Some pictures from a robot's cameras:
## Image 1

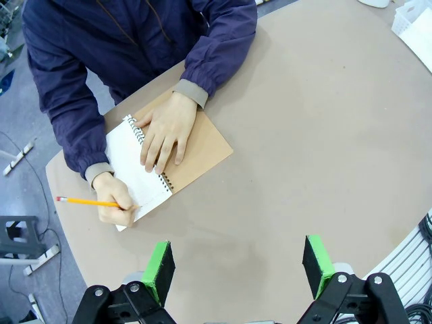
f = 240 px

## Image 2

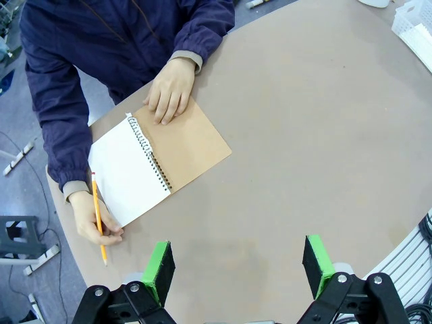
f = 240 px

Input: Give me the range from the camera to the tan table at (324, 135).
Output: 44 centimetres
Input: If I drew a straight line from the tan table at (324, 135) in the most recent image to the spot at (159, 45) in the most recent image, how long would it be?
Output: 45 centimetres
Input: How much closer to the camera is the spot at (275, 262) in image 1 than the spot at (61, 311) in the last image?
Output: 93 centimetres
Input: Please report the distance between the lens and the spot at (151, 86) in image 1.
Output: 54 centimetres
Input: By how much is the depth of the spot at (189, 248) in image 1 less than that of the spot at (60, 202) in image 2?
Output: 8 centimetres
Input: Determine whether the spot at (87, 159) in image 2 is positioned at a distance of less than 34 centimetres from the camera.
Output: no
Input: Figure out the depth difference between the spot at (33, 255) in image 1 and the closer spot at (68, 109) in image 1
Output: 93 centimetres
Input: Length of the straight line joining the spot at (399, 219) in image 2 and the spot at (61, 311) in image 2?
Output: 204 centimetres
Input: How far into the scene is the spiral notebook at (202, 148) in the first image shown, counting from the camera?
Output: 47 centimetres
